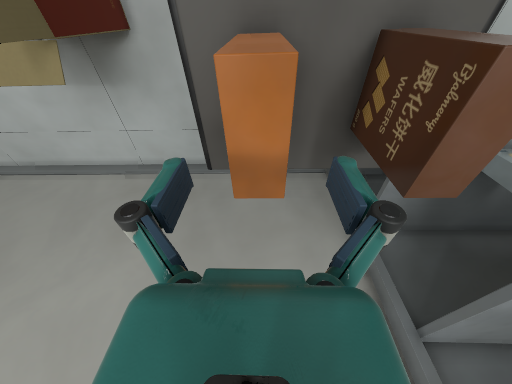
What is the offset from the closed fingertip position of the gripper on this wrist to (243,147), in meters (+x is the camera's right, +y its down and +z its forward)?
(-0.013, -0.024, 0.034)

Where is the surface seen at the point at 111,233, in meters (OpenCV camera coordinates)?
(-0.616, 0.177, 0.829)

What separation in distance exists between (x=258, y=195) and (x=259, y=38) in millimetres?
158

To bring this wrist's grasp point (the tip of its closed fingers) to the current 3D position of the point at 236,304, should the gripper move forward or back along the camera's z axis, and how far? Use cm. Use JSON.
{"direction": "back", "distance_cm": 8.5}

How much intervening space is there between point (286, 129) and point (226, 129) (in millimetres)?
49

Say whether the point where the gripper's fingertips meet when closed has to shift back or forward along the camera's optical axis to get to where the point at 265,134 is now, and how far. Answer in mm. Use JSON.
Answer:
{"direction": "forward", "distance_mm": 25}

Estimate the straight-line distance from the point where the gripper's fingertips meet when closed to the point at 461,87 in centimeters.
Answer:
16.4

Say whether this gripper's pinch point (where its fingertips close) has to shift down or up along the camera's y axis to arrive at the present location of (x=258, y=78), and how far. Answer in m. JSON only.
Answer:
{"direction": "up", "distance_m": 0.063}

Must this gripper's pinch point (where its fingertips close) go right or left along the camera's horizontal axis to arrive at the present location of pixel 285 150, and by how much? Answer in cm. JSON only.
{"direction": "right", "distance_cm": 2.4}

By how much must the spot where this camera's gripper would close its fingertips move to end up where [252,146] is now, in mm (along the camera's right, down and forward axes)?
(-5, -25, 33)

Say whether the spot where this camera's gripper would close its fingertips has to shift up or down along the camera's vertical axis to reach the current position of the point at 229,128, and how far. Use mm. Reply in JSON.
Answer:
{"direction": "up", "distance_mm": 37}

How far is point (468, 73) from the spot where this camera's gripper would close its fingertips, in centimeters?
16.7

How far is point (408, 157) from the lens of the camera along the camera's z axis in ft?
0.650

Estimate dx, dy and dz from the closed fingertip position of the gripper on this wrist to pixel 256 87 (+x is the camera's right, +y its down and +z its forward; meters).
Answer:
(-0.001, -0.059, 0.001)

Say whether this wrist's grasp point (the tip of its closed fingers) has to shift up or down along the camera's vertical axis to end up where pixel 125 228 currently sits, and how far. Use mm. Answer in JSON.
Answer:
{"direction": "down", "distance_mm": 32}

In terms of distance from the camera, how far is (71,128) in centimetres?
104.8

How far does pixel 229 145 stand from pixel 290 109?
0.190 ft

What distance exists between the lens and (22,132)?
107.0cm

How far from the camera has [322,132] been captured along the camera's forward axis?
0.337 meters

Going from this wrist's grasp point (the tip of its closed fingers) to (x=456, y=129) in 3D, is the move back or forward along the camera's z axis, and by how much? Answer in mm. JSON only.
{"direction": "forward", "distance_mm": 19}
